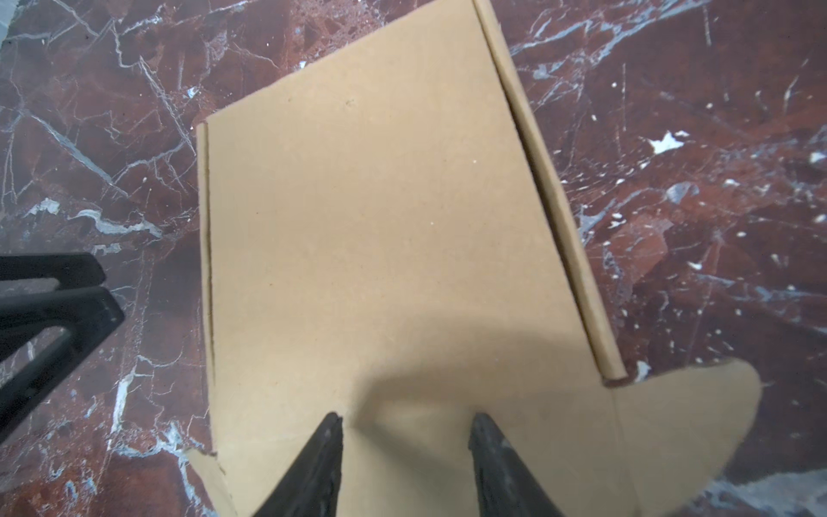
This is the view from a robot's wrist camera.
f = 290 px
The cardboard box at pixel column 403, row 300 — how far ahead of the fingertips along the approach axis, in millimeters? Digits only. 28
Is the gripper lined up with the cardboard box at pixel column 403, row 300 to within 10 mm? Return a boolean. false
